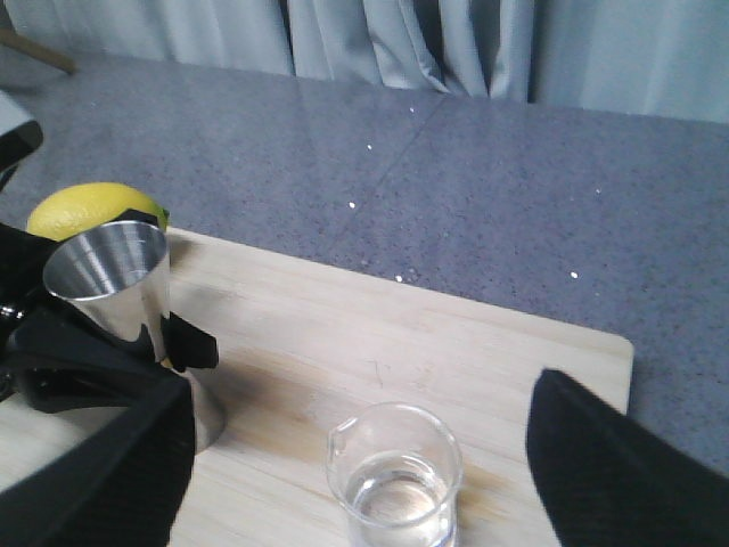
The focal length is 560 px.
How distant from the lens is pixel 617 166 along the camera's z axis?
48.1cm

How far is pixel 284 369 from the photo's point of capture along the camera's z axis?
31.5cm

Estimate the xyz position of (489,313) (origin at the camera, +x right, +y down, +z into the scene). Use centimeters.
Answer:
(7.2, 3.2, 33.5)

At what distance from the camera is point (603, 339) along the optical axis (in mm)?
313

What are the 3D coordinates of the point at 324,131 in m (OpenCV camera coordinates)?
(-0.046, -0.134, 0.578)

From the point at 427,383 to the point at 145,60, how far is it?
67.8cm

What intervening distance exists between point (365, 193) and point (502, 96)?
214 mm

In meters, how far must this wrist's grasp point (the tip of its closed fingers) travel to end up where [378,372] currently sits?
0.19

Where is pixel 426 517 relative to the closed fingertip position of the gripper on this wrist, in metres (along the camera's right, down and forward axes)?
(0.020, 0.060, 0.084)

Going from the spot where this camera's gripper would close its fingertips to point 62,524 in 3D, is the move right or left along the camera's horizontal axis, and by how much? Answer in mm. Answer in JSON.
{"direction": "left", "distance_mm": 36}

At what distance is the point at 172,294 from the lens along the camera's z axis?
37.4 centimetres

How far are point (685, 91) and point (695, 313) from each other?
0.27 metres

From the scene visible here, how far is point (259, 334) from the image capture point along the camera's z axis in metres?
0.34

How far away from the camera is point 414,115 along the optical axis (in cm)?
58.8

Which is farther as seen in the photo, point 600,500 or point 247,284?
point 247,284

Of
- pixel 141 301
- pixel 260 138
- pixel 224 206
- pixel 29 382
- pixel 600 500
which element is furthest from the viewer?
pixel 260 138

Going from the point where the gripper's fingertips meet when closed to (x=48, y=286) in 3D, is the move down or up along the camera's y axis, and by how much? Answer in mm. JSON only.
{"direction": "up", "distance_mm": 22}

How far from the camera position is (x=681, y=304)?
35.3 centimetres

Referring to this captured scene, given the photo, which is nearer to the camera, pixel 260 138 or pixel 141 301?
pixel 141 301

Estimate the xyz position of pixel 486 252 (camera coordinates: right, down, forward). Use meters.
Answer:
(0.086, -0.007, 0.408)

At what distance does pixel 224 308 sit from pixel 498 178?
260mm

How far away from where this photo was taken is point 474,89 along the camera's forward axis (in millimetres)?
604

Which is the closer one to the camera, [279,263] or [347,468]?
[347,468]

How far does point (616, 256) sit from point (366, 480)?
25.0 cm

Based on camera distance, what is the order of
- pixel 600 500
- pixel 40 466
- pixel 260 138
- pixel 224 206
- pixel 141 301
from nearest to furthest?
pixel 600 500
pixel 141 301
pixel 40 466
pixel 224 206
pixel 260 138

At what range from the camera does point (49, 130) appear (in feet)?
2.07

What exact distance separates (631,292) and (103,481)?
356 millimetres
